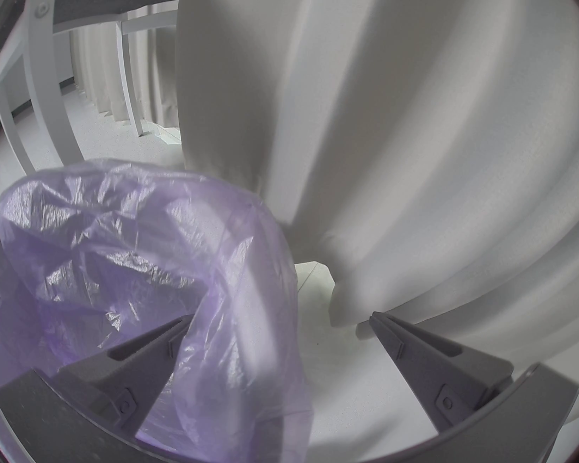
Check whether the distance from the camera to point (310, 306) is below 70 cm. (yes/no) Yes
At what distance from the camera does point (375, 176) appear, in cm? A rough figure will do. The depth is 16 cm.
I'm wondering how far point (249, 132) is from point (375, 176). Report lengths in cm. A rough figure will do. Roughly 19 cm.
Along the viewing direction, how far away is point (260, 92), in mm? I'd estimate 197 mm.
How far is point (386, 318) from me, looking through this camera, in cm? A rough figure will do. Point (386, 318) sits about 8 cm away.
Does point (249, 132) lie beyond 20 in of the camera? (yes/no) No
